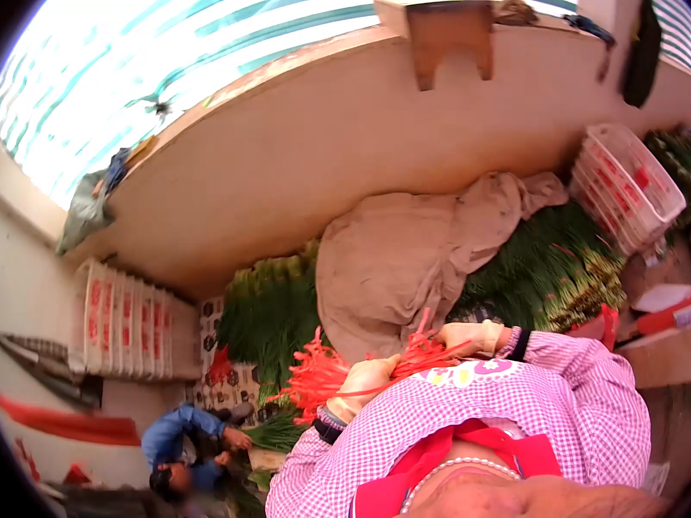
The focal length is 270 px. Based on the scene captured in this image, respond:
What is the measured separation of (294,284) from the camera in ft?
4.960

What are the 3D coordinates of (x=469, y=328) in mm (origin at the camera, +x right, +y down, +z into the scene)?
(222, 127, 432)

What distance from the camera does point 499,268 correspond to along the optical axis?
3.994 feet

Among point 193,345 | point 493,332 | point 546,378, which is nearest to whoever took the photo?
point 546,378

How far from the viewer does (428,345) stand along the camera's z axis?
448mm

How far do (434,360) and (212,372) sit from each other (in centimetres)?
197.1

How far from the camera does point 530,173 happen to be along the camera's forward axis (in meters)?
1.277

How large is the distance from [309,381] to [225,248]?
1354mm

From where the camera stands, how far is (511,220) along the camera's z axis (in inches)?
47.46

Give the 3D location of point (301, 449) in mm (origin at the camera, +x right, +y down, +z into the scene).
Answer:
(-82, 329, 371)

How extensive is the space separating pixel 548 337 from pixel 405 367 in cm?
25.5

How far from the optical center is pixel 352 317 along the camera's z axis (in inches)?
51.00

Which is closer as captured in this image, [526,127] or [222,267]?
[526,127]

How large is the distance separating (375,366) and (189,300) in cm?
194.7

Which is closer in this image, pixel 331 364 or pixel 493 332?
pixel 493 332

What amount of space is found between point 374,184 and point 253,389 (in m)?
1.531

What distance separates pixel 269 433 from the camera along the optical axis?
3.478 feet

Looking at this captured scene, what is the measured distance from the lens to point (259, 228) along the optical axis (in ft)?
4.897

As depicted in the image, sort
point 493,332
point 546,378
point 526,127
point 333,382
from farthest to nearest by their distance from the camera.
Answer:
point 526,127 → point 333,382 → point 493,332 → point 546,378

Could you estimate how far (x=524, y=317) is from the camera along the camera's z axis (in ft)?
3.584

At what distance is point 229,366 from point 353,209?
1.445 metres

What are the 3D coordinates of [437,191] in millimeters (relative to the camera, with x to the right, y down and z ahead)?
(495, -366, 1342)

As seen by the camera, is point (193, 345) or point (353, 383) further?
point (193, 345)
